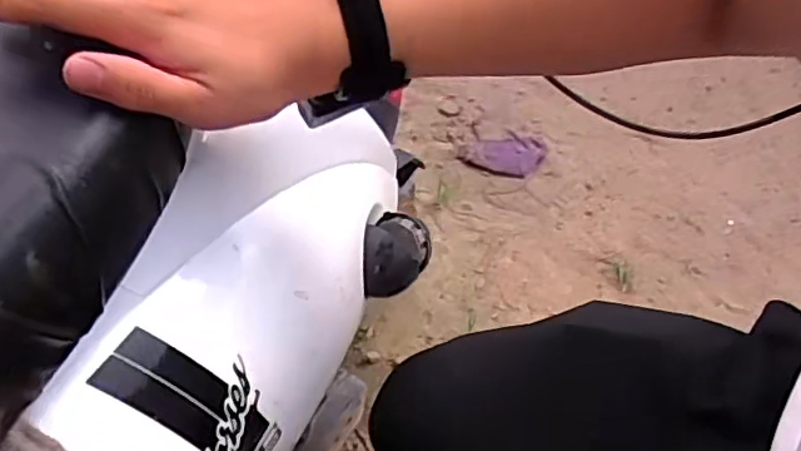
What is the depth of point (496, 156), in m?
1.155
